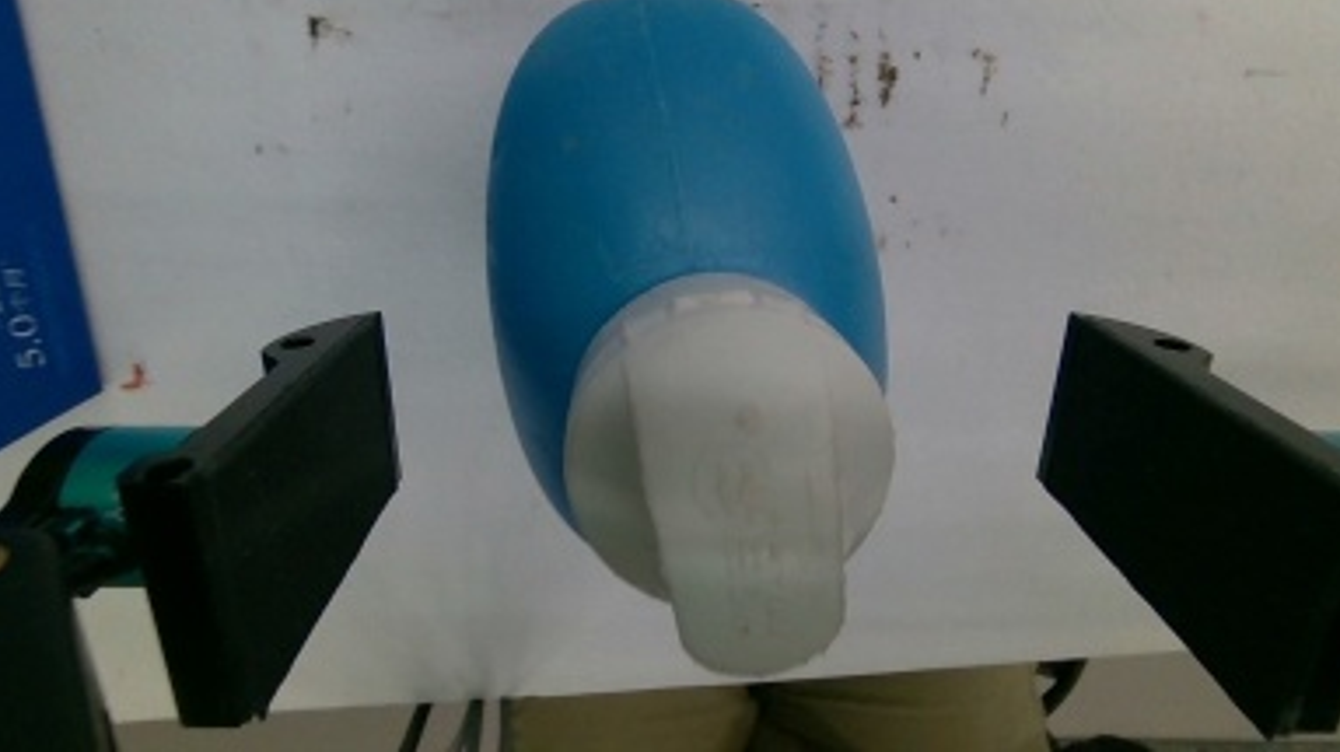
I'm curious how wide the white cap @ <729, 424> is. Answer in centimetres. 3.1
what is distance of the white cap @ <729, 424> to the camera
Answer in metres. 0.065
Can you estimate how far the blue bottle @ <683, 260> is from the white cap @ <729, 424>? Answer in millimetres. 24
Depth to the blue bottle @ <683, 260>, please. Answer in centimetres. 8.3
